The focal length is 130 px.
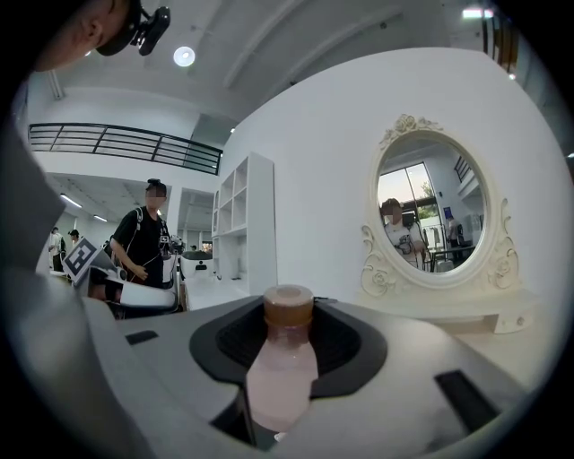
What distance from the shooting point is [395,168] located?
477mm

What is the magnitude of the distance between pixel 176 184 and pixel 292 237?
110.64 inches

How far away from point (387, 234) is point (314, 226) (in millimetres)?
413

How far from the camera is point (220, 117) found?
10.698ft

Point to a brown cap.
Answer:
(288, 307)

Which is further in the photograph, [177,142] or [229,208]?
[177,142]

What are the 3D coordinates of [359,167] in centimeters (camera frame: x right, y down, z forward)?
(36.5, -31.2, 61.3)

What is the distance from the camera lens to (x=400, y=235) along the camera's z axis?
45.5 centimetres

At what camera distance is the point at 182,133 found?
2.548m

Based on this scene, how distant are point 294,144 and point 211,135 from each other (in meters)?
4.103

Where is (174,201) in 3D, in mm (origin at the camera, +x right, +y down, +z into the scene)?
(-2229, -524, 2176)

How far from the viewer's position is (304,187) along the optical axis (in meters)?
0.892

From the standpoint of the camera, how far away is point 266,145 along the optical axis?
133.4 cm

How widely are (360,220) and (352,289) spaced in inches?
13.42

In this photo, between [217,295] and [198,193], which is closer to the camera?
[217,295]

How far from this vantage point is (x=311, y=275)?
0.797m

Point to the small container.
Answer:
(282,381)

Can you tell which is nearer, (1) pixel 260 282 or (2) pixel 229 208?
(1) pixel 260 282

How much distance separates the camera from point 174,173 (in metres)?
2.218
